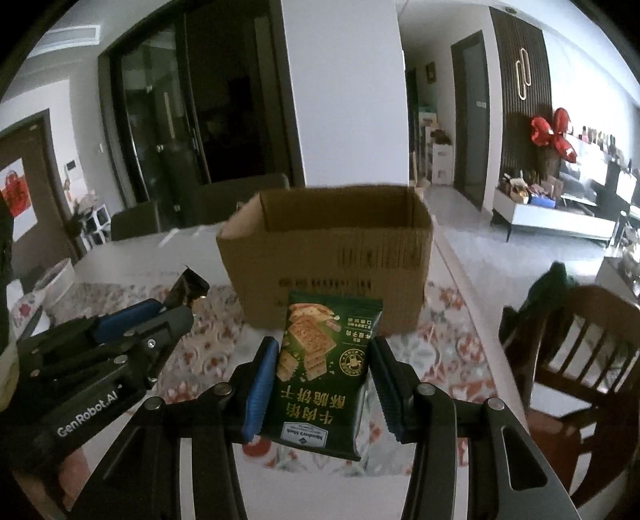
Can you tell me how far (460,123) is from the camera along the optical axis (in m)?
2.40

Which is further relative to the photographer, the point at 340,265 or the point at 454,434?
the point at 340,265

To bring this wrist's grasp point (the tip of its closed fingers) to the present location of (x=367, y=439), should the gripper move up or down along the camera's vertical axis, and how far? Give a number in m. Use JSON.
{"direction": "down", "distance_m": 0.125}

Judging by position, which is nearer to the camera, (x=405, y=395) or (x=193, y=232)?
(x=405, y=395)

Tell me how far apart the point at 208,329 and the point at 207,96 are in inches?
62.91

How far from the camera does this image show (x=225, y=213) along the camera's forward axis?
0.72 meters

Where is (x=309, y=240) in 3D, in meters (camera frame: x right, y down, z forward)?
(-0.013, -0.034, 0.233)

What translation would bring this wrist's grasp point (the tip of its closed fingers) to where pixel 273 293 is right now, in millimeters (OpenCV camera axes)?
(-60, -15, 158)

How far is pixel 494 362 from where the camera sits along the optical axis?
24.1cm

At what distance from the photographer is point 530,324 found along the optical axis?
29.8 cm

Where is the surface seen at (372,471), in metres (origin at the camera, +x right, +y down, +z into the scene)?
(0.045, 0.183, 0.174)

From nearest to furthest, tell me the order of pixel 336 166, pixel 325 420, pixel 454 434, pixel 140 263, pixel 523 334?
pixel 454 434, pixel 325 420, pixel 523 334, pixel 140 263, pixel 336 166

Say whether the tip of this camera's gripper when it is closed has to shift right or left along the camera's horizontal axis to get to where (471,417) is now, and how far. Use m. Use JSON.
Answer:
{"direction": "right", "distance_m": 0.049}

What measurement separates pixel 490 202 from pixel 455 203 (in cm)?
52.3

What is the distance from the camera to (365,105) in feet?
3.42

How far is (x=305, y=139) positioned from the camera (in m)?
1.19

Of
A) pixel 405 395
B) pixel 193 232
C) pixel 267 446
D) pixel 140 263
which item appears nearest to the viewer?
pixel 405 395

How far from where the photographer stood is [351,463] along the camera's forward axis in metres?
0.18

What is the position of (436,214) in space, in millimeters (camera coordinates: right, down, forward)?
(1133, -615, 2261)

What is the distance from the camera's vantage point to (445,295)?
1.149 ft

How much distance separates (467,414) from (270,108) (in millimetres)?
1597

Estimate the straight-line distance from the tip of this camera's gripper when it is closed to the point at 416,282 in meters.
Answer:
0.15

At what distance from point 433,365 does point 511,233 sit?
228.4 cm

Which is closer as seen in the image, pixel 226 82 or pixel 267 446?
pixel 267 446

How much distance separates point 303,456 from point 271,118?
1.57 m

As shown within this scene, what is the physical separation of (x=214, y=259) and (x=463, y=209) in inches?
103.37

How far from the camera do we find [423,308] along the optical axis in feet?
1.10
